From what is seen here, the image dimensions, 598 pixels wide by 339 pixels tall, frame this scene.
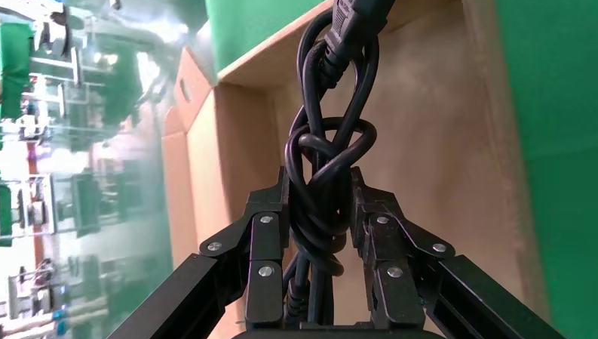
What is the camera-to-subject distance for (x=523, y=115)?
160 millimetres

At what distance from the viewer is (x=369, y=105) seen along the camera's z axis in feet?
0.720

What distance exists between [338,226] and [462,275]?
6.2cm

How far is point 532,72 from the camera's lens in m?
0.158

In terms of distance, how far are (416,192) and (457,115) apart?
0.050 m

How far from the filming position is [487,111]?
170 mm

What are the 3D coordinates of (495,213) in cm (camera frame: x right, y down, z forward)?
(10.2, 2.3, 16.9)

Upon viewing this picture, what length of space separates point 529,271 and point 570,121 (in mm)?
73

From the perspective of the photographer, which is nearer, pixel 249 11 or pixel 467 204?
pixel 467 204

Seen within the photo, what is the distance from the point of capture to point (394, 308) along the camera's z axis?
85mm

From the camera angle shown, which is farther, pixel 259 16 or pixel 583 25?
pixel 259 16

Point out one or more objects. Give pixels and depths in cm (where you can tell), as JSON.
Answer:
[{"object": "box floor", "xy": [433, 143], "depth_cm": 19.1}, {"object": "cord", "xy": [328, 153]}]

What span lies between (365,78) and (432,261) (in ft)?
0.258

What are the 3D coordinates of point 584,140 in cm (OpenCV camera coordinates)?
(12.8, -1.3, 14.5)

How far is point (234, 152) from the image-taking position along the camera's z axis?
0.258 metres

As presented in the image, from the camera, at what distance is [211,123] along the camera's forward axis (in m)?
0.265

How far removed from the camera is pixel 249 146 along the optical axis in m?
0.264
